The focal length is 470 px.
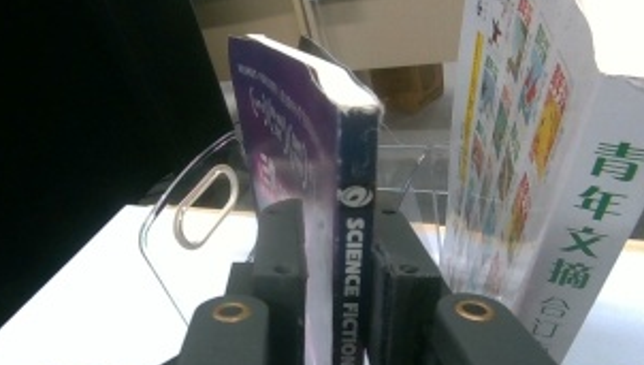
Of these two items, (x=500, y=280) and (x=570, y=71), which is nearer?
(x=570, y=71)

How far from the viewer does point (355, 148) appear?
0.075 m

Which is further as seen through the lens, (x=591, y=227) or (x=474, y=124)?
(x=474, y=124)

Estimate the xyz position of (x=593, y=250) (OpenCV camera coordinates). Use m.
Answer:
(0.065, 0.016, 0.115)

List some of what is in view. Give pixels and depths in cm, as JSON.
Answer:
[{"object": "upright white book", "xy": [570, 163], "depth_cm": 10.6}]

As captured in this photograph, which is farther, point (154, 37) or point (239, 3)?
point (239, 3)

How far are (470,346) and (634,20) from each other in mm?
85

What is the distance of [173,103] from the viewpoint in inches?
61.07

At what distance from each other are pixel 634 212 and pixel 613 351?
0.868 feet

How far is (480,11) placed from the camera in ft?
0.786

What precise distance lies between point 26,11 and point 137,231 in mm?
1036

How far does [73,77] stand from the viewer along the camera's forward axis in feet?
4.544

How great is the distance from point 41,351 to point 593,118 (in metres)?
0.504

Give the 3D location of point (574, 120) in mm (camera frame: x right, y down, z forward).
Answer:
(55, -13, 107)

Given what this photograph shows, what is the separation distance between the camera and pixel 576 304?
4.97 inches

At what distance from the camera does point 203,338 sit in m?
0.062

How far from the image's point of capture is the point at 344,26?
1.609 meters

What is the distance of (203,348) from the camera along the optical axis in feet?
0.197
